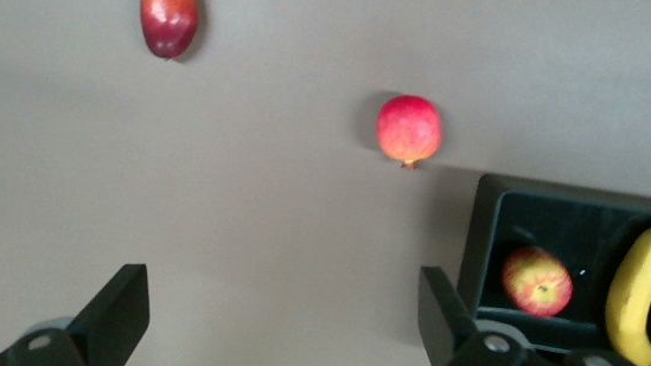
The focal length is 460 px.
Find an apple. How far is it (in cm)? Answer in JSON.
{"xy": [536, 280], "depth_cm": 52.2}
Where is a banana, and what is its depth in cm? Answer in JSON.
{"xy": [642, 271], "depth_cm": 53.7}
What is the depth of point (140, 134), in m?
0.609
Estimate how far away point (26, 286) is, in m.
0.653
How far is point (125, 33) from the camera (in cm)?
59.2
